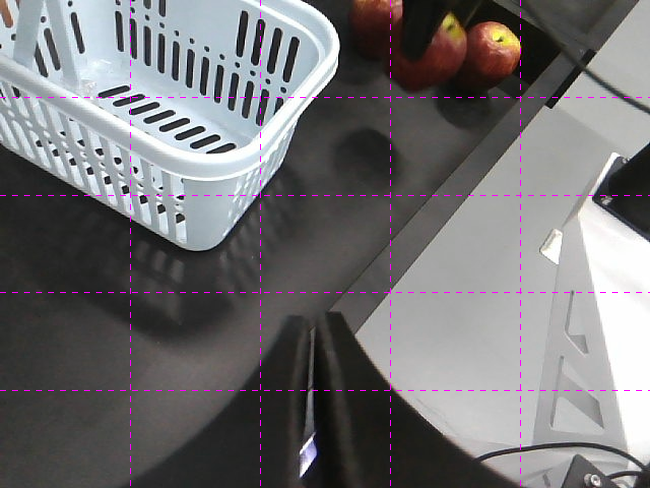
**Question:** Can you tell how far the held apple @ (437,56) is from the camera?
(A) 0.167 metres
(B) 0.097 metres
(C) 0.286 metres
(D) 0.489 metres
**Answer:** (D)

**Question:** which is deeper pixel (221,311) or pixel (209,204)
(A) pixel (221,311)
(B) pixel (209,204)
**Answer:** (A)

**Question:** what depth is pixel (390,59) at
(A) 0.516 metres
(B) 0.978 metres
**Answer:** (A)

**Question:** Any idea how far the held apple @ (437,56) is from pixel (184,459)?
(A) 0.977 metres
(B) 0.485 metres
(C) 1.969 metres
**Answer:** (B)

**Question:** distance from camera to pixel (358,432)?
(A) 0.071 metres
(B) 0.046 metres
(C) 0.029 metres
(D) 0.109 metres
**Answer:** (A)

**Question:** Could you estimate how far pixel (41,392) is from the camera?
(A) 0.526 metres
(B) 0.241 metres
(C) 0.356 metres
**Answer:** (C)

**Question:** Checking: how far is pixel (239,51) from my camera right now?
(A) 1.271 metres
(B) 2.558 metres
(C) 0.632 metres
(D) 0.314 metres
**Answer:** (C)

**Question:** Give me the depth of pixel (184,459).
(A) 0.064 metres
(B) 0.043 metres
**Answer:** (A)

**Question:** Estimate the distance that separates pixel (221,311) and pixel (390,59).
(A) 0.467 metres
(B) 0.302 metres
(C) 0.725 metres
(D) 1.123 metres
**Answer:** (B)

